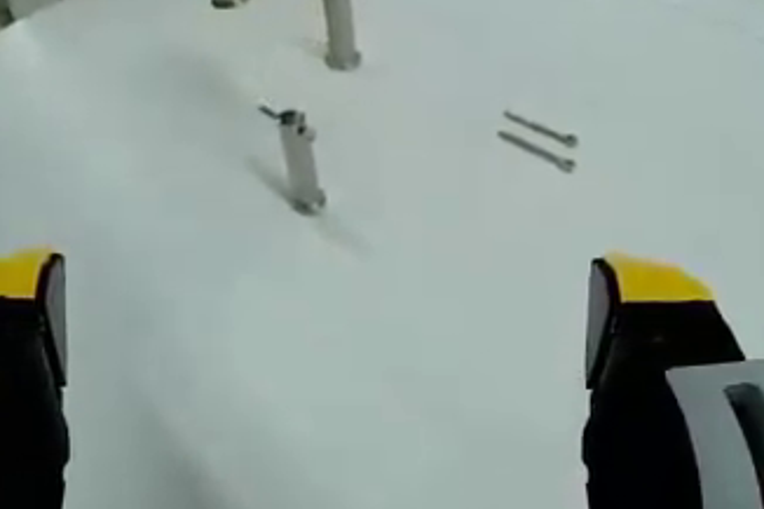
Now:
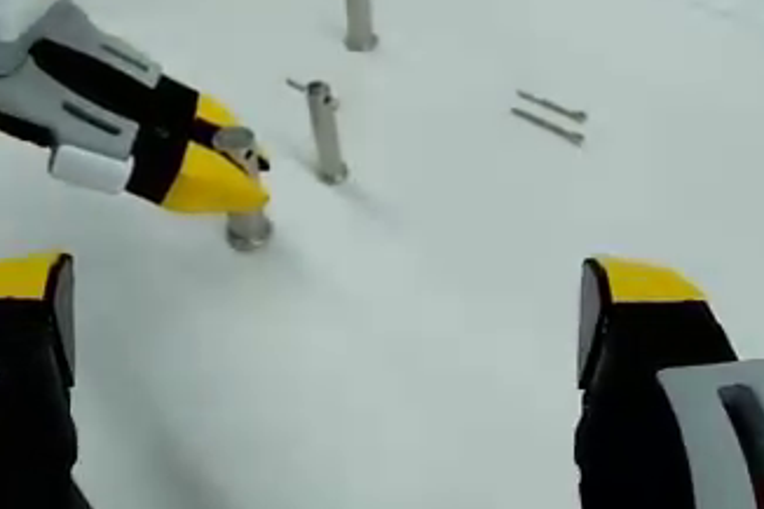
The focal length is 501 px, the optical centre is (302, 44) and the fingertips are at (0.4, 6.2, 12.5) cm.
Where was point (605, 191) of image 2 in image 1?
[597, 212]
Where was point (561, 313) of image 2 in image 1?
[556, 335]
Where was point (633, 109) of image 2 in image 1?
[624, 127]
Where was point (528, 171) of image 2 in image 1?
[515, 198]
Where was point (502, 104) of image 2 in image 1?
[489, 126]
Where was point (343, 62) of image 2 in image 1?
[323, 81]
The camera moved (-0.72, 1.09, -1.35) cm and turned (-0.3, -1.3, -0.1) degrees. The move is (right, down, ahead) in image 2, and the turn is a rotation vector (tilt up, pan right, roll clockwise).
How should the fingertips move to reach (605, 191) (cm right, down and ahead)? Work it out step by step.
Match in image 1: (597, 212)
Lens distortion: too large to triangulate
Depth by eye ≈ 22.9 cm
Right of the camera ≈ 16.6 cm
Down from the camera ≈ 8.0 cm
Offset = (right, down, depth) - fingertips = (16.6, 8.0, 22.9) - (0.4, 6.2, 12.5) = (16.2, 1.8, 10.4) cm
Between the fingers? no
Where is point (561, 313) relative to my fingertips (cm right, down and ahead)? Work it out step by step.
Match in image 1: (556, 335)
Lens distortion: too large to triangulate
Depth by eye ≈ 17.9 cm
Right of the camera ≈ 11.6 cm
Down from the camera ≈ 12.0 cm
Offset = (right, down, depth) - fingertips = (11.6, 12.0, 17.9) - (0.4, 6.2, 12.5) = (11.2, 5.8, 5.4) cm
Between the fingers? no
